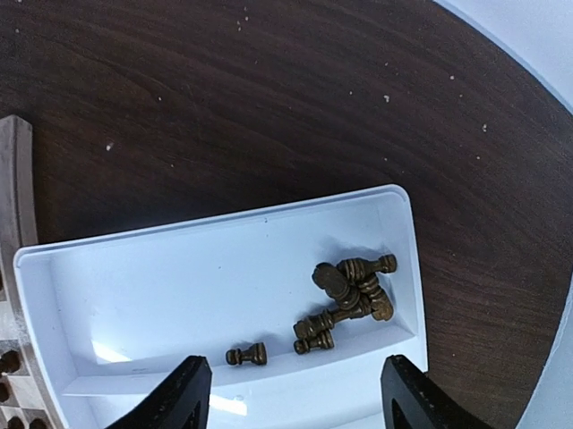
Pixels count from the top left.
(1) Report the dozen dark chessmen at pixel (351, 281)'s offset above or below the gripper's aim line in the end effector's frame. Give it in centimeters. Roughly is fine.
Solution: Down by 4cm.
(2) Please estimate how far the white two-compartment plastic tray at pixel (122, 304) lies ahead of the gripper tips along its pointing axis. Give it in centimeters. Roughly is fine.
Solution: 8cm.
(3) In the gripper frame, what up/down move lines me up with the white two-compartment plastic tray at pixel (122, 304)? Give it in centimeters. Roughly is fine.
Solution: Down by 5cm.
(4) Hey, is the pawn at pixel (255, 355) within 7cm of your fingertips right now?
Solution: No.
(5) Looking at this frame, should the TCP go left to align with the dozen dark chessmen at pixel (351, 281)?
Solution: No.
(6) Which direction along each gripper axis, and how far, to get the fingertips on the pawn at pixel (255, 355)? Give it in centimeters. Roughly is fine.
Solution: Left by 3cm / down by 8cm / forward by 7cm.
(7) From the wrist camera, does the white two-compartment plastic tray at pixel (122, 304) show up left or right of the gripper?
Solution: Left.
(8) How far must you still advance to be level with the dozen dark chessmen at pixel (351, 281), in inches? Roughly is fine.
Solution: 4in.
